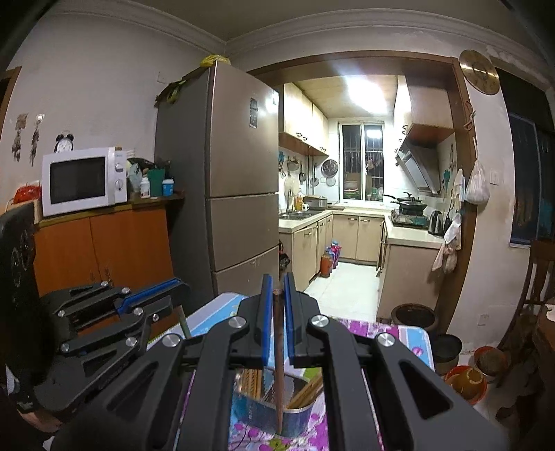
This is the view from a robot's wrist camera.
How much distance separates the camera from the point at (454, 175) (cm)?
119.6 centimetres
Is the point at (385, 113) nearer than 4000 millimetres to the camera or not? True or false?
true
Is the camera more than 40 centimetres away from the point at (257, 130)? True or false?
true
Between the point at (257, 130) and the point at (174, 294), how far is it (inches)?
44.5 inches
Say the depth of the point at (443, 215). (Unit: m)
1.451 metres
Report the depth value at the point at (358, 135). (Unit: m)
3.136 metres
